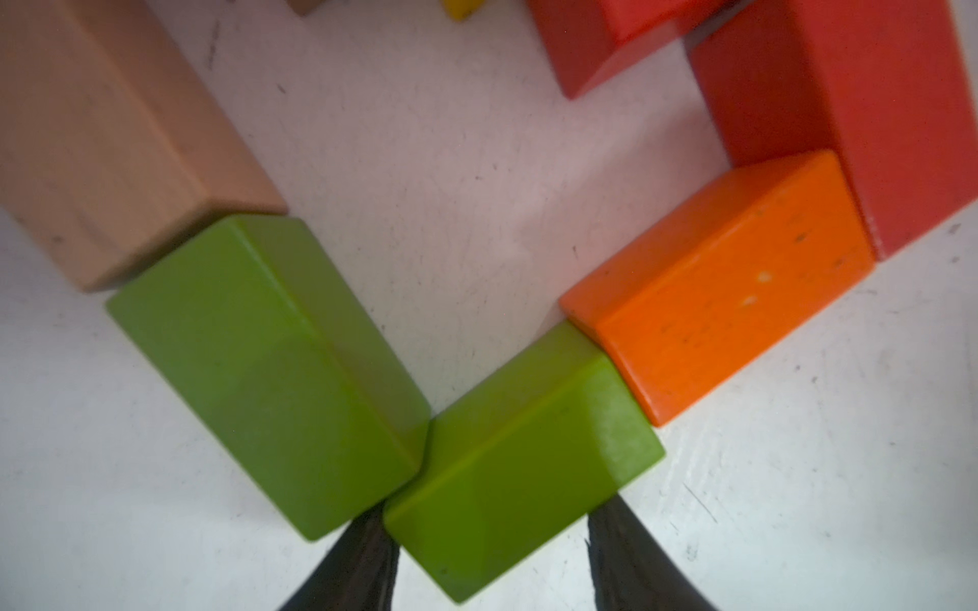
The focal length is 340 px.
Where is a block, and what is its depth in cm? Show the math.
Pixel: (246, 319)
Edges: (188, 242), (375, 503)
Span in the image = √((375 - 188)² + (503 - 242)²) = 321 px
Actual span ≈ 6.0 cm
Distance = focal length · actual span / span in the image = 340 · 6.0 / 321 = 6.4 cm
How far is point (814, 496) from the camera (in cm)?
12.0
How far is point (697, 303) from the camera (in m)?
0.07
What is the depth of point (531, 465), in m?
0.08
